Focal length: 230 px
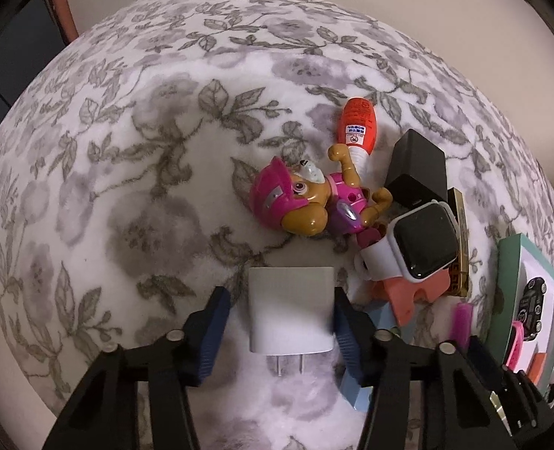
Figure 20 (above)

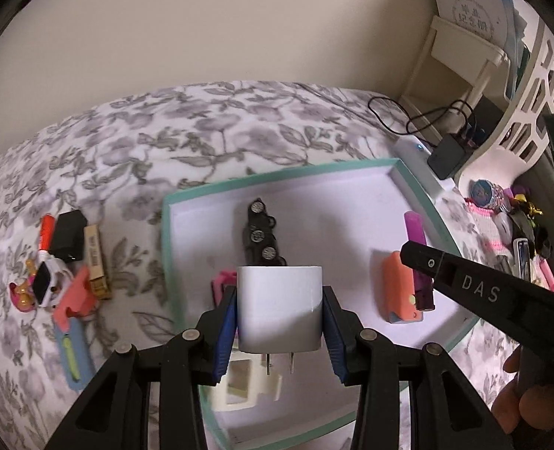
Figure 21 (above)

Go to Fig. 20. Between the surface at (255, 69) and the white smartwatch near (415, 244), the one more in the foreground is the white smartwatch near (415, 244).
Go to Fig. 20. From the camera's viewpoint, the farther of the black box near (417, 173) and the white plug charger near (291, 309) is the black box.
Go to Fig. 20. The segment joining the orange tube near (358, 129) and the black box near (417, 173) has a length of two inches.
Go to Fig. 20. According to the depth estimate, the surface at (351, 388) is four inches from the camera.
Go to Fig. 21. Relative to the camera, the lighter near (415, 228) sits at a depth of six inches.
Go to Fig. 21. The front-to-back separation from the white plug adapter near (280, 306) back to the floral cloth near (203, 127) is eight inches.
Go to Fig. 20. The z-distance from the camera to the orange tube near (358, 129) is five inches.
